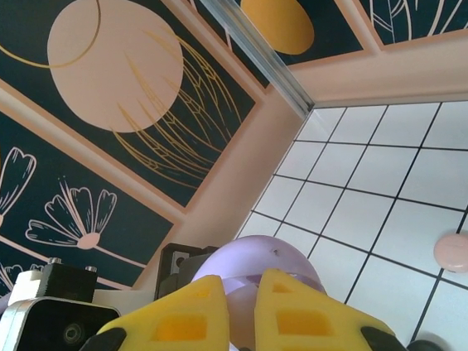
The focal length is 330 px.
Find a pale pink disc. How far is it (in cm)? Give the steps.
Pixel: (455, 252)
Endpoints: (457, 232), (457, 272)
Span in the image = 272 − 232 = 40 px
Actual span ≈ 5.1 cm
Depth = focal length × actual span / span in the image = 330 × 5.1 / 40 = 42.1 cm
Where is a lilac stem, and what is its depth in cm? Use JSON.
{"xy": [240, 318], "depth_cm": 9.0}
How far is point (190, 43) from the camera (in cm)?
69.4
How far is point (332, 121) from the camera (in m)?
0.737
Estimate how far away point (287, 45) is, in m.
0.730
